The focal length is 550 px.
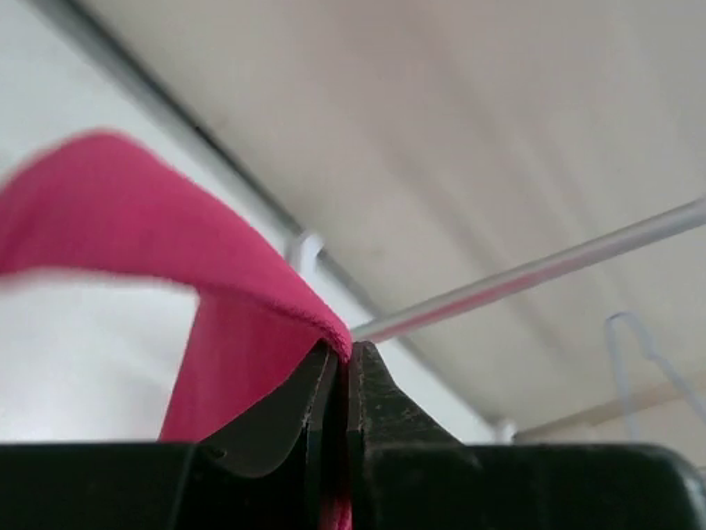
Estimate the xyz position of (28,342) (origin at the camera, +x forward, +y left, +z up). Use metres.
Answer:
(0.389, 0.232, -0.056)

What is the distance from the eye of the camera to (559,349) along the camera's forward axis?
2.883ft

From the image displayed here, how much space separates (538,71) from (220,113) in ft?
1.176

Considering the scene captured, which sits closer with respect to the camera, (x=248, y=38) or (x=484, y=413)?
(x=248, y=38)

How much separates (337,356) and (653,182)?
0.651m

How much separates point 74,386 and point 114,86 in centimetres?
32.0

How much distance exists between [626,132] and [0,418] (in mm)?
647

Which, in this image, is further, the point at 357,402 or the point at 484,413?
the point at 484,413

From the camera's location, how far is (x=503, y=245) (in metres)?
0.741

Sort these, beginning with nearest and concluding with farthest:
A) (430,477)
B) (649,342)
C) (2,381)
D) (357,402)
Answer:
1. (430,477)
2. (357,402)
3. (2,381)
4. (649,342)

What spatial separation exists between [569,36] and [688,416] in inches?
27.27

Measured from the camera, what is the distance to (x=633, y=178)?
648mm

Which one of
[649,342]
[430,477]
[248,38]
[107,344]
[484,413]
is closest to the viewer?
[430,477]

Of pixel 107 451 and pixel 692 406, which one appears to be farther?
pixel 692 406

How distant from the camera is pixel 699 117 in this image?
58.9cm

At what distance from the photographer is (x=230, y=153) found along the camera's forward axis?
2.238ft

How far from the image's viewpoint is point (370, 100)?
0.615 meters

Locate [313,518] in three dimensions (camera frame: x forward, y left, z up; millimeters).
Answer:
(81, 6, -38)

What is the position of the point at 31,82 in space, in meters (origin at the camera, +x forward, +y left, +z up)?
(0.487, 0.282, 0.159)

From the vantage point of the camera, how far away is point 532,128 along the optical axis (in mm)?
618

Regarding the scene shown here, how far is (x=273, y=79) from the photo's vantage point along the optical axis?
611mm

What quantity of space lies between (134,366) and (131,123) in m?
0.260

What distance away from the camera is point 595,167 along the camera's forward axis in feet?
2.112
